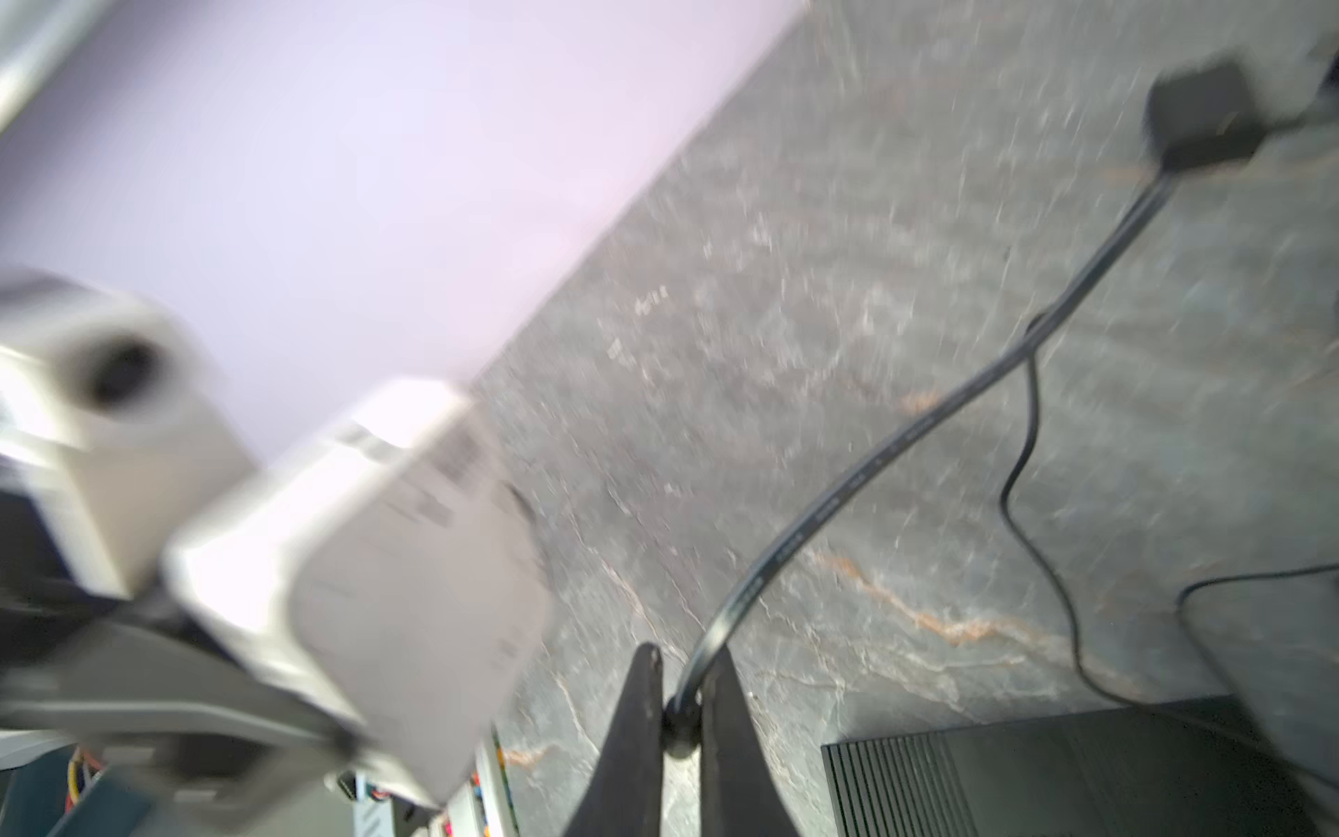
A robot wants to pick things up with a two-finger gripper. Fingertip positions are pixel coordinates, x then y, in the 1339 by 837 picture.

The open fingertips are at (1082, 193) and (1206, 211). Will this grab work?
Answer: No

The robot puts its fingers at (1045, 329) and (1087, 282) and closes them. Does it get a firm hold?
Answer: No

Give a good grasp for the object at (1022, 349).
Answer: [[1036, 292], [1103, 312]]

